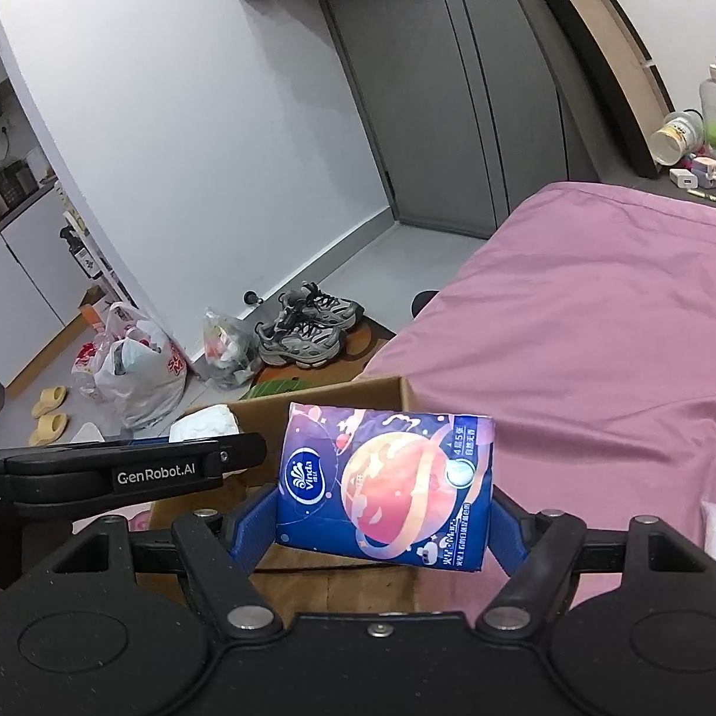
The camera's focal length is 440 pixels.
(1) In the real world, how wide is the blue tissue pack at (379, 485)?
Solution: About 4.5 cm
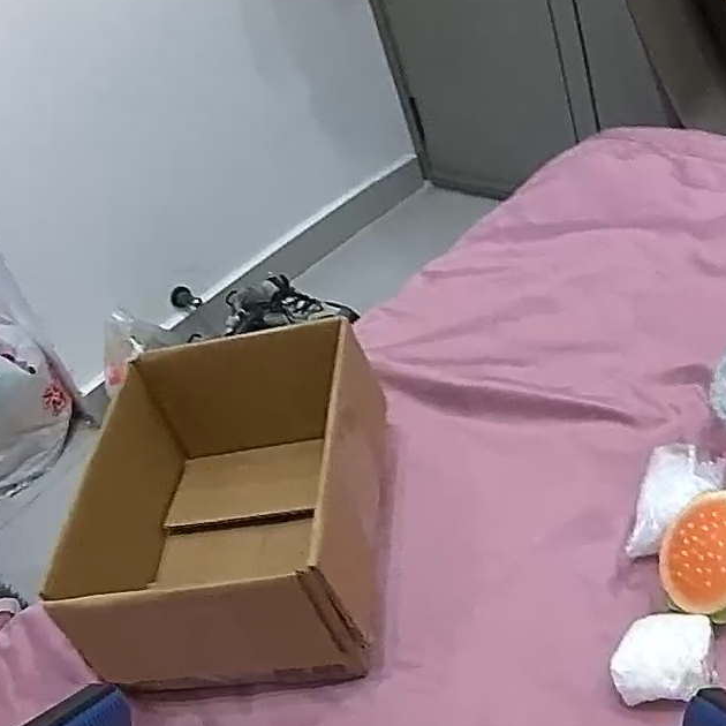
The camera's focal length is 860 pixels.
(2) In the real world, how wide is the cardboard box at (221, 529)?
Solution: About 18.0 cm
